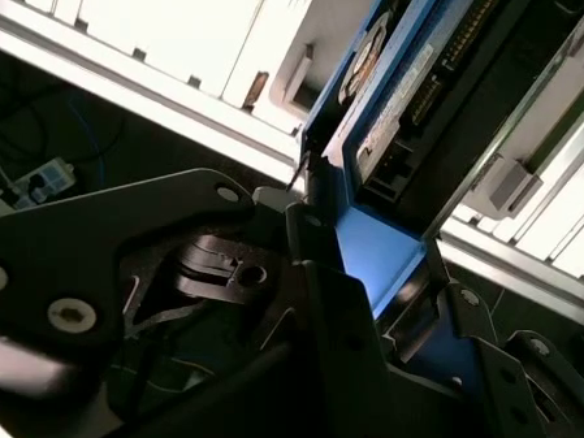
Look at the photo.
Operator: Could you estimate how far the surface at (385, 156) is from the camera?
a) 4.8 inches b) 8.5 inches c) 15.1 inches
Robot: a
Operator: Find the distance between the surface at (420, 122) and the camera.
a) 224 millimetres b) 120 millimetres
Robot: b
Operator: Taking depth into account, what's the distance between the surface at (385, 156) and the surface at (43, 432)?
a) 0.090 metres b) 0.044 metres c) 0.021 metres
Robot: a
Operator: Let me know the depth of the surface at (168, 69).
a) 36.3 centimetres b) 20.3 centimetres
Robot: a
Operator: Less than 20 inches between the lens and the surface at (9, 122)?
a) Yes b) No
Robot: b
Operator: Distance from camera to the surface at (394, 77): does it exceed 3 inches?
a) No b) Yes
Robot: b
